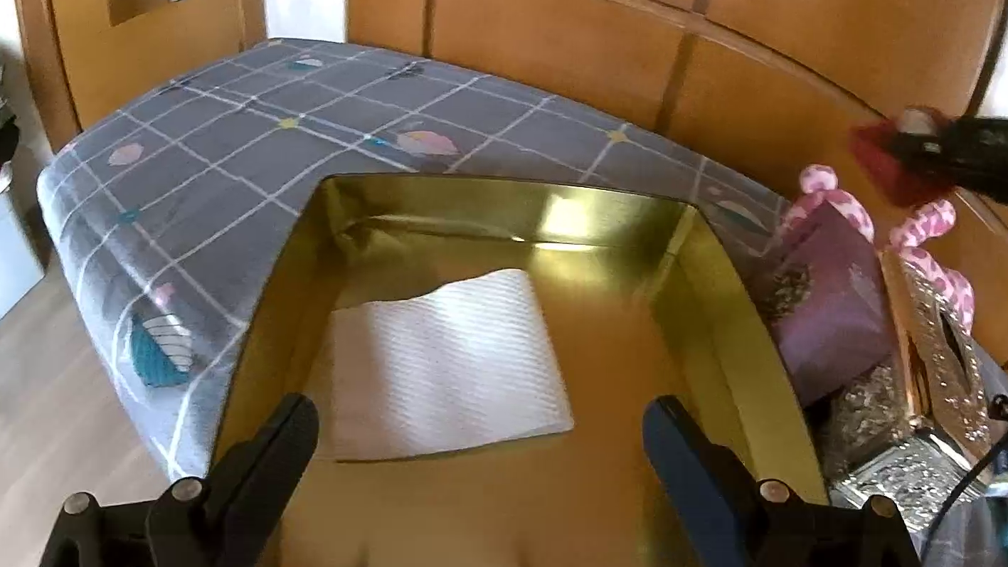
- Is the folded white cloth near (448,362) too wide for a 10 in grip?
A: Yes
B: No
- B
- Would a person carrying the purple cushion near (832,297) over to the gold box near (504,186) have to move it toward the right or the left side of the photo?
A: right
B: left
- B
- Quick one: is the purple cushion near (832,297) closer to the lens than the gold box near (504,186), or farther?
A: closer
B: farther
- A
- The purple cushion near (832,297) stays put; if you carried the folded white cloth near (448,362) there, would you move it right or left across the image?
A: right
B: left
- A
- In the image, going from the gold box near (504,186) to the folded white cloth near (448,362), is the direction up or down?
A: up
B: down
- B
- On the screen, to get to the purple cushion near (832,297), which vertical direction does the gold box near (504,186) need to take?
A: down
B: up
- A
